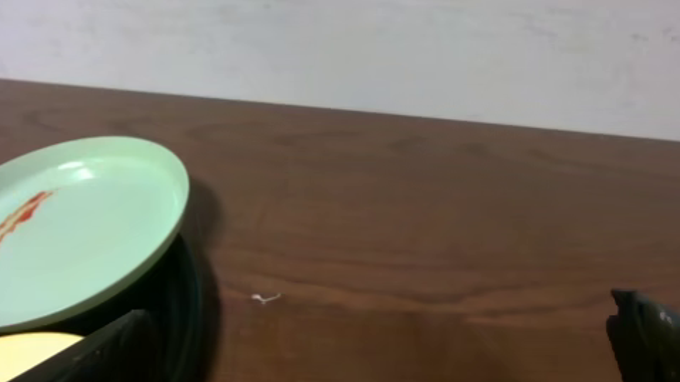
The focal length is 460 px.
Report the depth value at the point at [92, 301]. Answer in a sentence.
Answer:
Judging by eye, the point at [92, 301] is 28.2 cm from the camera.
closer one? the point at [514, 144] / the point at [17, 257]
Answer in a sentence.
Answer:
Of the point at [514, 144] and the point at [17, 257], the shallower in depth is the point at [17, 257].
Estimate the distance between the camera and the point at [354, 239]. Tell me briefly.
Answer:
The point at [354, 239] is at a depth of 39.0 cm.
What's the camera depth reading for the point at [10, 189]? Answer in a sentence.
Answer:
Seen from the camera, the point at [10, 189] lies at a depth of 38.3 cm.
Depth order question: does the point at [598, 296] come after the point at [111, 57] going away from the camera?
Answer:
No.
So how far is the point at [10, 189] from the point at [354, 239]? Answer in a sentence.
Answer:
From the point at [10, 189] to the point at [354, 239] it is 27.7 cm.
